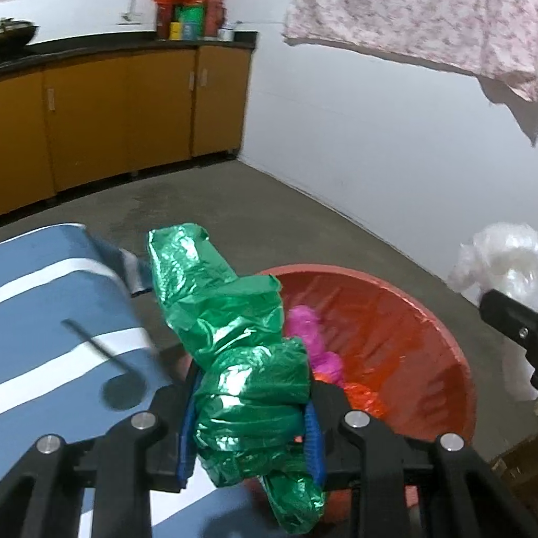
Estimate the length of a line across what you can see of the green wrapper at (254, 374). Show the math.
Real size ~ 3.3 cm
Edge pixels: (196, 390), (307, 360)
Size in the image = sqrt((307 - 196)**2 + (390 - 360)**2) = 115 px
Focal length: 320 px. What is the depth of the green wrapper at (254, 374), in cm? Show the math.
Distance = focal length * real size / size in the image = 320 * 3.3 / 115 = 9.2 cm
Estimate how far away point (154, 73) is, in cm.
129.0
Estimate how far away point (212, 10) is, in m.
1.45
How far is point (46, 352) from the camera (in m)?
0.23
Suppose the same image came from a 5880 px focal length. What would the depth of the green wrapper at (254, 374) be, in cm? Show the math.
Distance = focal length * real size / size in the image = 5880 * 3.3 / 115 = 168.7 cm
